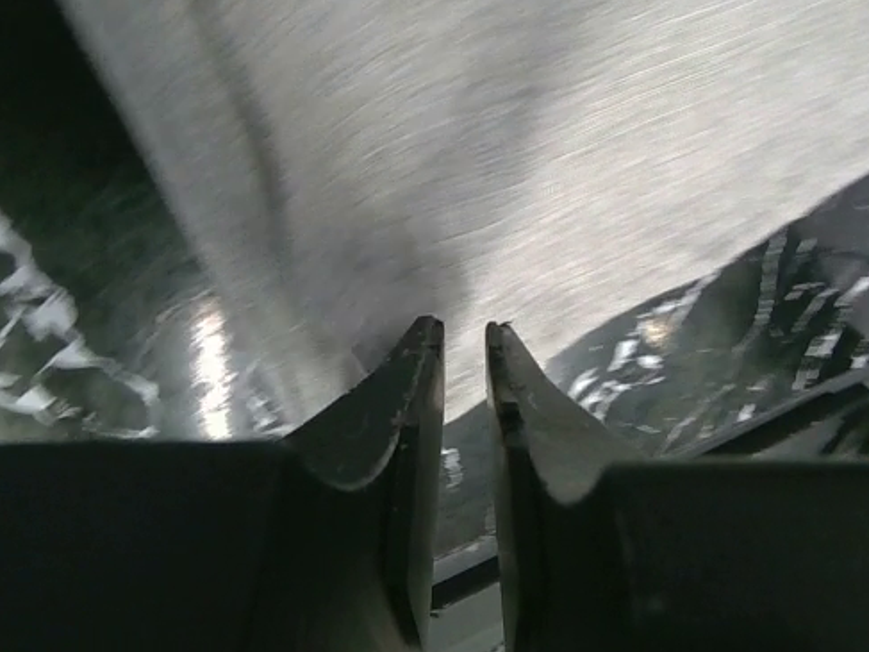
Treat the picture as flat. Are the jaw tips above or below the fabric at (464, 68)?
In the picture, the jaw tips are below the fabric at (464, 68).
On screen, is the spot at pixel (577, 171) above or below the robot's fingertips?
The spot at pixel (577, 171) appears above the robot's fingertips in the image.
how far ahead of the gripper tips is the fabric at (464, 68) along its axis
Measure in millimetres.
About 35mm along the axis.
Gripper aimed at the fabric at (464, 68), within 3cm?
No
